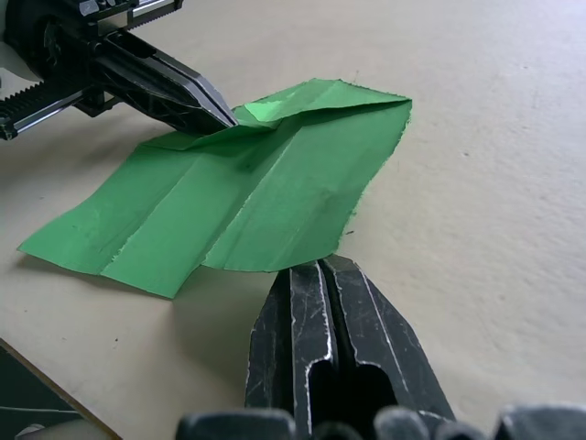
1. How far off is point 432,237 from whoever took this picture? Answer in inches. Round it.
Roughly 4 in
2. Looking at this photo, what's the depth of point 5,126? Answer in inches. Round it.
Roughly 6 in
3. What is the distance between the camera and point 294,101? Answer in inches. Round it.
Roughly 6 in
